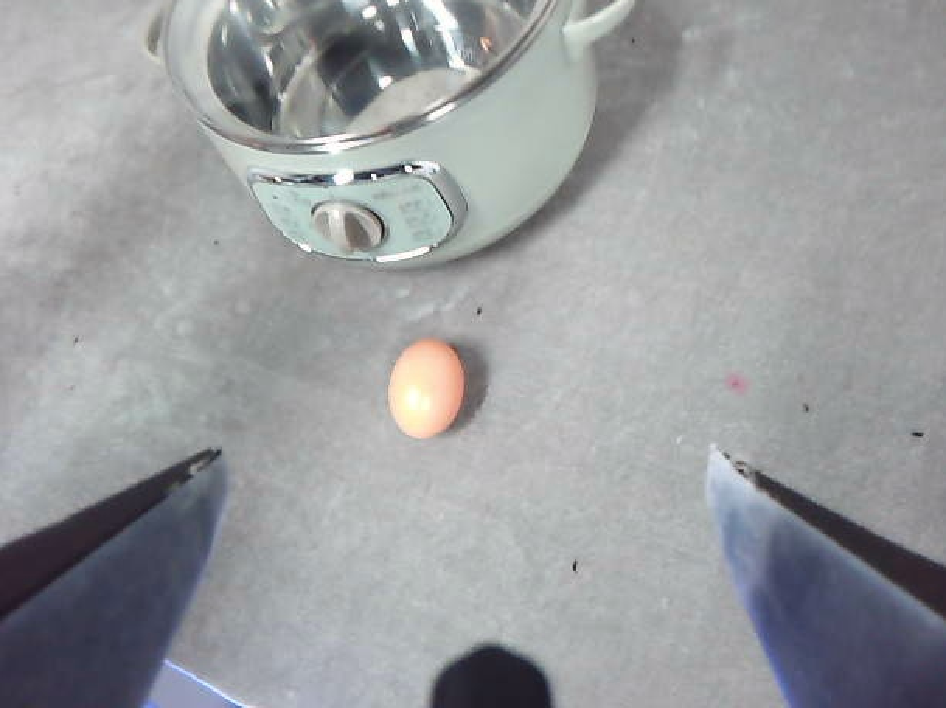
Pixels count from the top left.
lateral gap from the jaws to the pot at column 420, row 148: 31 millimeters left
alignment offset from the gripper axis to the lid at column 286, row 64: 129 millimeters left, then 70 millimeters up
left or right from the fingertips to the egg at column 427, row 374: left
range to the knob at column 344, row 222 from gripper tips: 266 millimeters
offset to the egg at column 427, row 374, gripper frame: 30 millimeters left, then 92 millimeters down, then 243 millimeters forward
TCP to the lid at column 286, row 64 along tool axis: 383 millimeters
